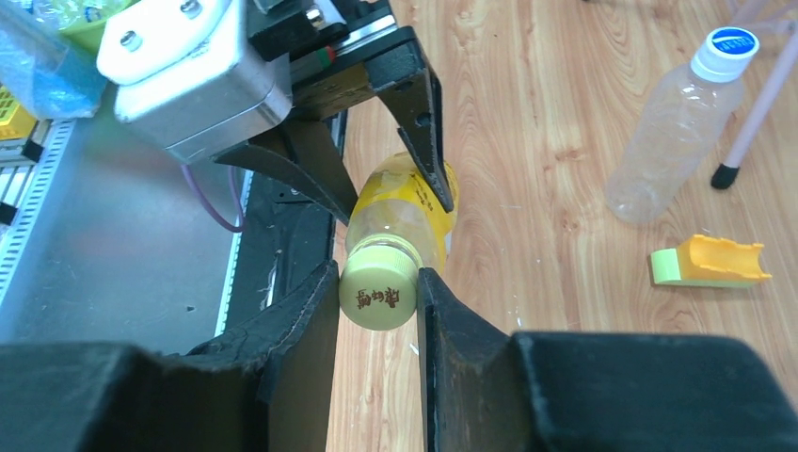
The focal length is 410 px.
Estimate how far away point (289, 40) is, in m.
0.103
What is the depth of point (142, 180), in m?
0.590
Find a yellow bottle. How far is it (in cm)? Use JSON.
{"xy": [400, 223], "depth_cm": 17.4}
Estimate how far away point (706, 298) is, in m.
0.395
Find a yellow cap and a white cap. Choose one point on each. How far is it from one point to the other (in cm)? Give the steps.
Yellow cap: at (380, 270), depth ≈ 13.7 cm
White cap: at (724, 56), depth ≈ 26.1 cm
Offset in the image plane ≈ 25.3 cm
Depth offset = 26.1 - 13.7 = 12.4 cm
Total distance = √(offset in the image plane² + depth offset²) = √(25.3² + 12.4²) = 28.2 cm
